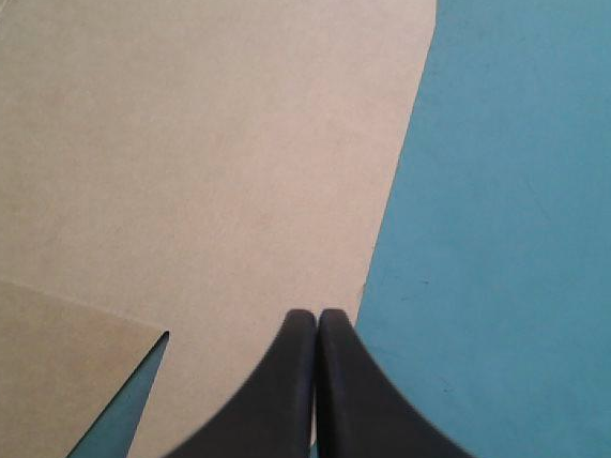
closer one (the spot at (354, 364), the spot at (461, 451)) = spot at (461, 451)
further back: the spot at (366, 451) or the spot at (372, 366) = spot at (372, 366)
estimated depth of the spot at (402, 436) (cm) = 7.3
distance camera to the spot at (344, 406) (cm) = 8.1
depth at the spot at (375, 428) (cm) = 7.5
